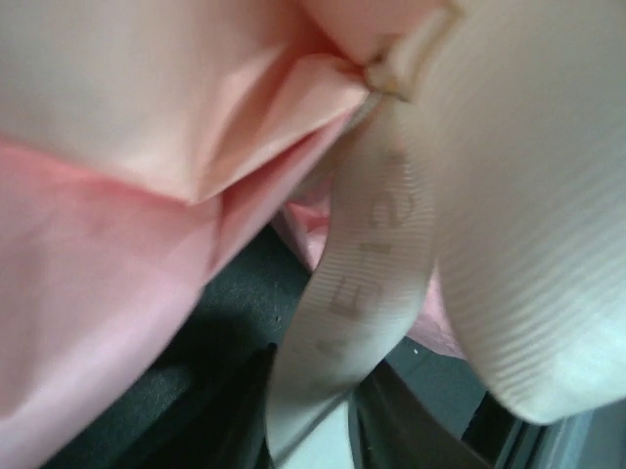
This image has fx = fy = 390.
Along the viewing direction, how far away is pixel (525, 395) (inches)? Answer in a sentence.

From where the picture was taken, pixel (525, 395) is about 2.6 inches away.

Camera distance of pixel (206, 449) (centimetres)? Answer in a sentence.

The distance from the camera to pixel (206, 449) is 5.2 centimetres.

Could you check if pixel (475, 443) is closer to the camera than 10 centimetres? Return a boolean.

false

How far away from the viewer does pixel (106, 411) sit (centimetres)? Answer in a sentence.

Pixel (106, 411) has a depth from the camera of 7.8 centimetres.

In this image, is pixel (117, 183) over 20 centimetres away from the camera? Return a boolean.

false

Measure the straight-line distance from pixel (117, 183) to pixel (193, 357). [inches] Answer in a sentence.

From pixel (117, 183) to pixel (193, 357) it is 1.7 inches.

